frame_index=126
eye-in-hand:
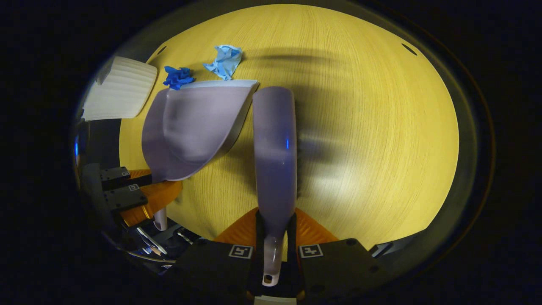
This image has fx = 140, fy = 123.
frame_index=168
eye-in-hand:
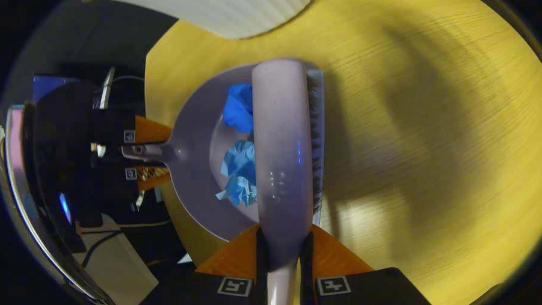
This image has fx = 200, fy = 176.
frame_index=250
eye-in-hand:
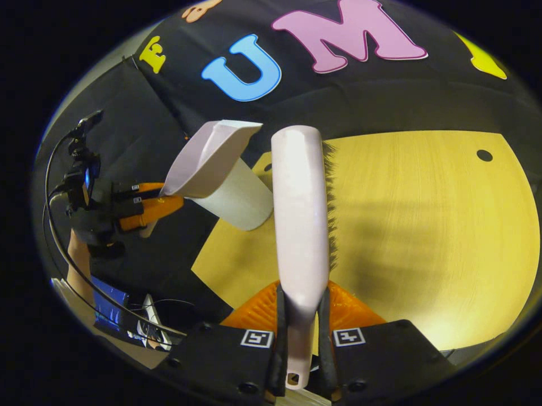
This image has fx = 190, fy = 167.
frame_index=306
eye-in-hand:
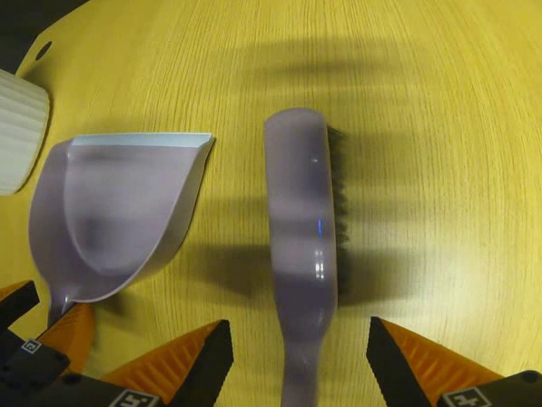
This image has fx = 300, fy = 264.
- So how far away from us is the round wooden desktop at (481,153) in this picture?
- Around 149 mm
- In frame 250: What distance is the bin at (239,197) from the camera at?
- Around 476 mm
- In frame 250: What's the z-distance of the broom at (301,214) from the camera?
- Around 104 mm
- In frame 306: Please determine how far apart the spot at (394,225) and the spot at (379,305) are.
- Around 58 mm
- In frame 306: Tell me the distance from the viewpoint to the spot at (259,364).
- Around 180 mm
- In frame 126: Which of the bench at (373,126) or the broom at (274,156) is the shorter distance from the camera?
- The broom
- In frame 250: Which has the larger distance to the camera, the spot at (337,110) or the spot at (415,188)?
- The spot at (337,110)
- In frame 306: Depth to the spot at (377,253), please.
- Around 166 mm
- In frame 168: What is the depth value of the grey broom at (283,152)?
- Around 101 mm
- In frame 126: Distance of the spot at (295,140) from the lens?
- Around 109 mm
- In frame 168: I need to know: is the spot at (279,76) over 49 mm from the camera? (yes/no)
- Yes
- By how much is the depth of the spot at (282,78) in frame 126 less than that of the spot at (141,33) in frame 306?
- 77 mm
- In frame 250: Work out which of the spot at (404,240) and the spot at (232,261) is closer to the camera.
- The spot at (404,240)
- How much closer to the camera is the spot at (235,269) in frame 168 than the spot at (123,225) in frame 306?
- 134 mm
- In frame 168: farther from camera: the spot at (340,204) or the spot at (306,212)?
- The spot at (340,204)
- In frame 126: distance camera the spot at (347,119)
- Around 134 mm
